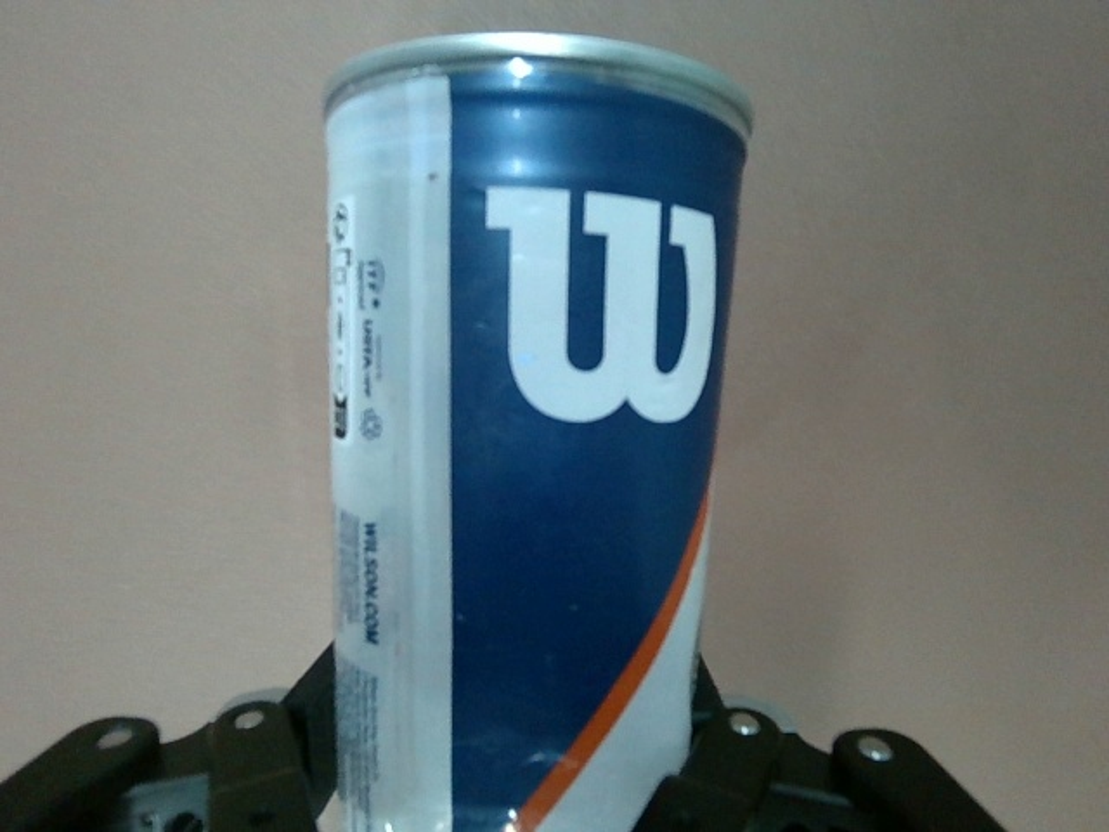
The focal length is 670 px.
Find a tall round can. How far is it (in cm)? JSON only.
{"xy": [532, 189], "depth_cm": 8.2}
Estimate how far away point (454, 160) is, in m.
0.082
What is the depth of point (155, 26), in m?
0.167
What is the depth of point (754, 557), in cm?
18.6
